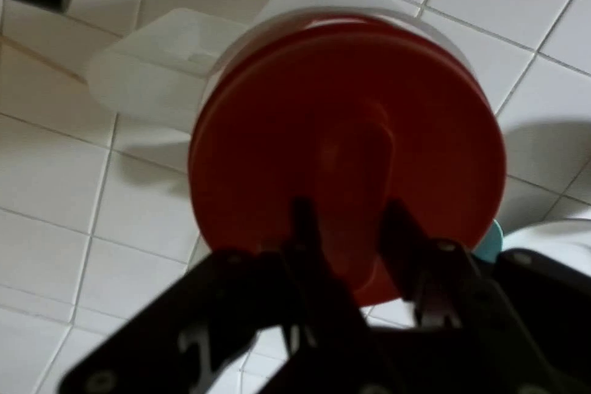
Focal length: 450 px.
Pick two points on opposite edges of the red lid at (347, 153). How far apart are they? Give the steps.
Actual span ~ 11.4 cm
Edge pixels: (208, 101), (496, 210)
Span in pixels = sqrt((496 - 208)**2 + (210 - 101)**2) = 308 px
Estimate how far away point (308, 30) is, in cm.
14.2
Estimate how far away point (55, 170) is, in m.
0.458
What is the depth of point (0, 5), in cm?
38.2
